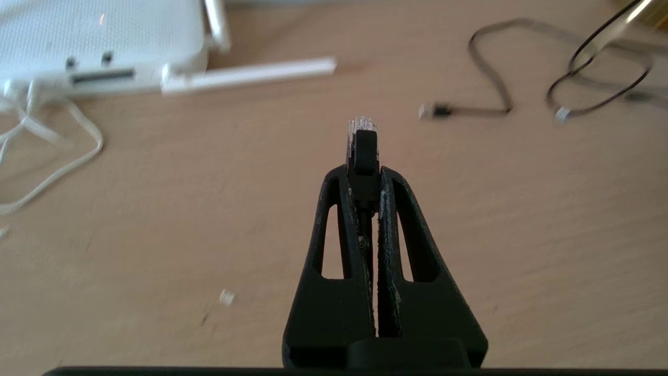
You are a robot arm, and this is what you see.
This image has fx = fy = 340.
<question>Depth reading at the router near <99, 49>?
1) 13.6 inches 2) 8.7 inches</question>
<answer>1) 13.6 inches</answer>
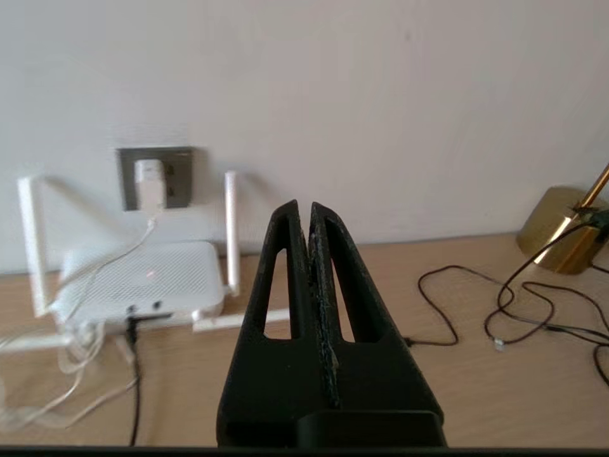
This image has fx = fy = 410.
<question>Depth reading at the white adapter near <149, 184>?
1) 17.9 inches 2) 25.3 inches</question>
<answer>1) 17.9 inches</answer>
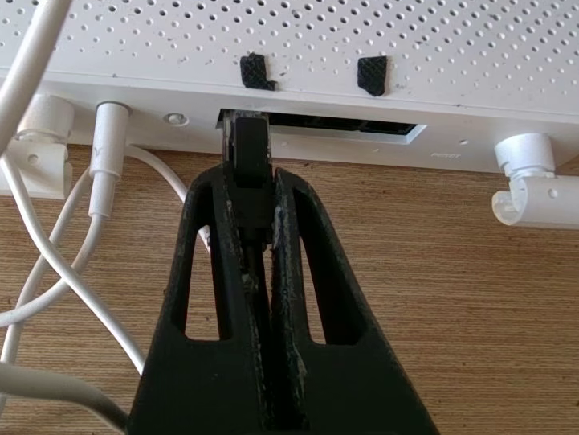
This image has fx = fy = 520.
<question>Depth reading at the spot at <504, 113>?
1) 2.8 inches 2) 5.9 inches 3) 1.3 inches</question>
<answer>2) 5.9 inches</answer>
